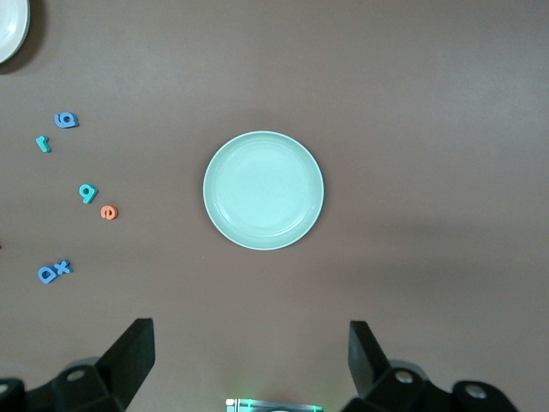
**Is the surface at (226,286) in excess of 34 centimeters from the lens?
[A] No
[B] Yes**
B

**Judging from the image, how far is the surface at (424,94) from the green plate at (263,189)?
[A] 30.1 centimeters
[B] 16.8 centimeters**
A

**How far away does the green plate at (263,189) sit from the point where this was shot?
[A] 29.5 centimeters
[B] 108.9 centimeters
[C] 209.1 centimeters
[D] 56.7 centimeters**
D

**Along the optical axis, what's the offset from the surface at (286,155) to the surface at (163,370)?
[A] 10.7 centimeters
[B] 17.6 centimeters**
A

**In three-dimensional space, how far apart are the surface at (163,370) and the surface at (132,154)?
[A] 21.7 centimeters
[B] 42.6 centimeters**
B

